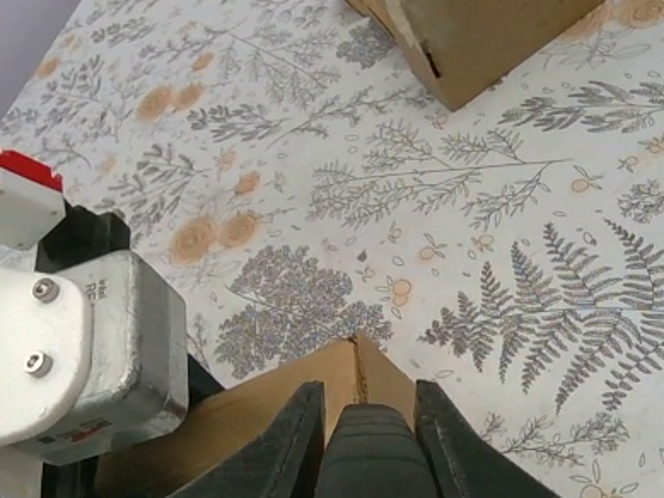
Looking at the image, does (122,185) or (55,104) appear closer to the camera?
(122,185)

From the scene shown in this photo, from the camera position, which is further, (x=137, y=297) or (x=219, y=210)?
(x=219, y=210)

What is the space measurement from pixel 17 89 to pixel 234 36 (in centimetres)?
34.0

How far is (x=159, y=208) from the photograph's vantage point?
520 mm

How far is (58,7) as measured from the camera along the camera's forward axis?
0.83 m

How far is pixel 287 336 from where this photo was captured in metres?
0.39

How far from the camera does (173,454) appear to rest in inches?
10.14

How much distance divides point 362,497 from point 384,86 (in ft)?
1.34

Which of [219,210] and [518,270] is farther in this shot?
[219,210]

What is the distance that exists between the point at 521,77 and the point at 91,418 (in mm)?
334

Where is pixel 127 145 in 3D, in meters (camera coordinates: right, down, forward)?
(-0.173, -0.086, 0.593)

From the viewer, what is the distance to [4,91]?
2.588 ft

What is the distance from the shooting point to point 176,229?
1.631ft

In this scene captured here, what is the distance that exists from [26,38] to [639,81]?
0.69m

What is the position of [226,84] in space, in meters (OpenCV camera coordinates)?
(-0.085, -0.132, 0.565)

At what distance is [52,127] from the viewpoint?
682 mm

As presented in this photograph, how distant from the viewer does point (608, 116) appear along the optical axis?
35.9cm

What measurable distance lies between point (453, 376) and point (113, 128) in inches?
16.64

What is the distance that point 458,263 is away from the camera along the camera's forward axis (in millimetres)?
357

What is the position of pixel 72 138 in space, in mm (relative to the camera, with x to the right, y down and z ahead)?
(-239, -100, 647)

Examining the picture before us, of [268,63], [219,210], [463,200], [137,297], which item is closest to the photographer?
[137,297]

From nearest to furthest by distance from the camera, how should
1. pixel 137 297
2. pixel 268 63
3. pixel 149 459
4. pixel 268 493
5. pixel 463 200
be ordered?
pixel 268 493, pixel 137 297, pixel 149 459, pixel 463 200, pixel 268 63

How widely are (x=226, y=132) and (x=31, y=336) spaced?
38.7cm
